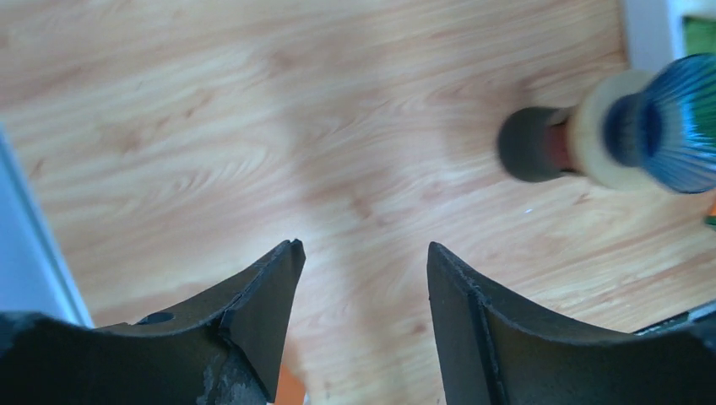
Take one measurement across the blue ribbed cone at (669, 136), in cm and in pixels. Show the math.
Actual span ≈ 8.2 cm
Edge pixels: (669, 65), (669, 187)
Apparent span = 187 - 65 = 122 px
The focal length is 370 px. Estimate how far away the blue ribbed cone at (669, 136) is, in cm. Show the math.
Distance from the camera = focal length * actual span / apparent span = 370 * 8.2 / 122 = 24.9 cm
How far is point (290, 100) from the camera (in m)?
0.401
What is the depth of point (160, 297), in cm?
40.4
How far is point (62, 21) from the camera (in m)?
0.362
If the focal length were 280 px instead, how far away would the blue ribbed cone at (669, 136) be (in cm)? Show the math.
Distance from the camera = focal length * actual span / apparent span = 280 * 8.2 / 122 = 18.8 cm
